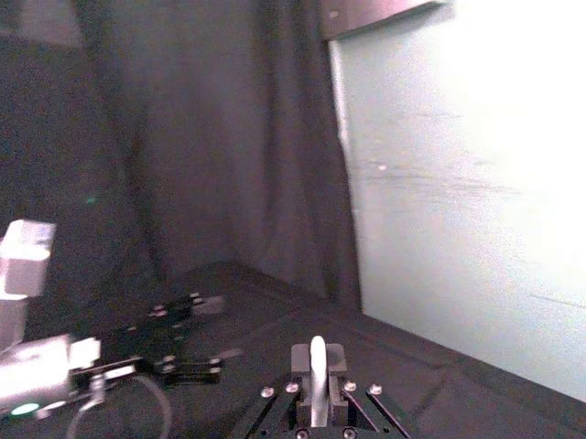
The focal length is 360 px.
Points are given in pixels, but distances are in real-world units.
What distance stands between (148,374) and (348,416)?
27.4 centimetres

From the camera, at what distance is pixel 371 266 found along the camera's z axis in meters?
0.939

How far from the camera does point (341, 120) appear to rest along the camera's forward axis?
86.8 centimetres

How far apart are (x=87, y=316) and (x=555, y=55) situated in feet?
3.060

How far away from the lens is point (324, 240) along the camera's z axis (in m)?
0.926

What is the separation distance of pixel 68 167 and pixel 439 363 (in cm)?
69.9

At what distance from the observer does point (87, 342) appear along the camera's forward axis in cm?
34.4

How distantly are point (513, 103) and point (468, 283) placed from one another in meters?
0.360

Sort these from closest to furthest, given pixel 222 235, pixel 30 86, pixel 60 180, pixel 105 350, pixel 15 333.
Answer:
pixel 15 333
pixel 105 350
pixel 30 86
pixel 60 180
pixel 222 235

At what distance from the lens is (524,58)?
57.1 centimetres

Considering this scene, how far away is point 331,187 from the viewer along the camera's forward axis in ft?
2.900

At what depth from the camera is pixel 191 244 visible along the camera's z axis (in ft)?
2.758

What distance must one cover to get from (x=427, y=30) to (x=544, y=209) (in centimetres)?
38.7

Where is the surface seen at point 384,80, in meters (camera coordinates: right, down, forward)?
(0.196, -0.300, 0.767)

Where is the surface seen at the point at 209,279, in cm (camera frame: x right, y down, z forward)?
(-18.2, 13.0, 78.8)

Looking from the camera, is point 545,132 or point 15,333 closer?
point 15,333

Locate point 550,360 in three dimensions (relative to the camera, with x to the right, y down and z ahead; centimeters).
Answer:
(48.4, 26.4, 67.0)

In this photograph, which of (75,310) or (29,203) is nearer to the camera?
(29,203)

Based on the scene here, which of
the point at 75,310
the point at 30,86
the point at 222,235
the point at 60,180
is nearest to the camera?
the point at 30,86

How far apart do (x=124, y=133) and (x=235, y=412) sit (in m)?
0.557

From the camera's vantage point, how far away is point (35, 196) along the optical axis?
25.71 inches

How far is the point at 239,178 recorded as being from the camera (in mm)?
847
